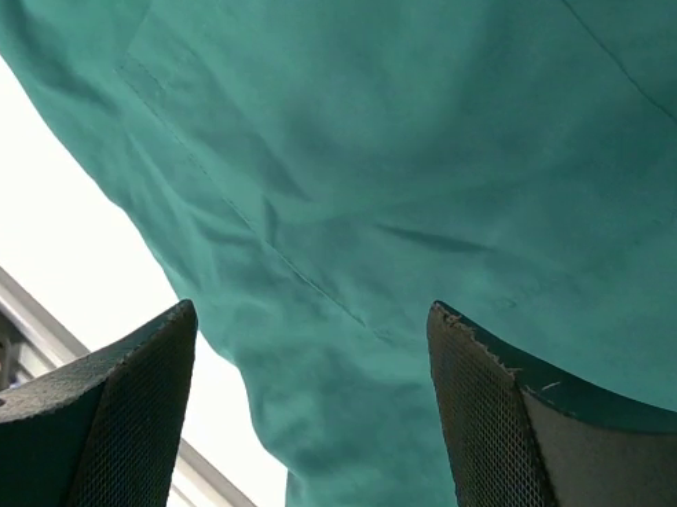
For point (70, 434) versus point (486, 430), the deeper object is point (486, 430).
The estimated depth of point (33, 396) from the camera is 7 cm.
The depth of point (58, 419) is 7 cm.
